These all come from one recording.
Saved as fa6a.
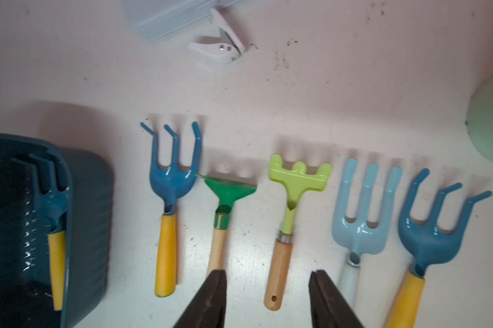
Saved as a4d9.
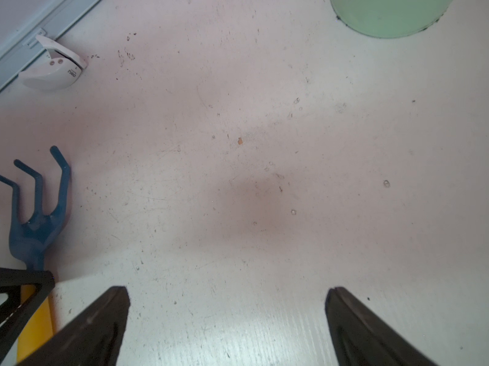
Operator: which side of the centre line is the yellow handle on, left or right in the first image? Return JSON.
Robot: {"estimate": "right"}
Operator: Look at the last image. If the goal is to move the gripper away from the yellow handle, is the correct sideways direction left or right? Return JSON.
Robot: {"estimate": "right"}
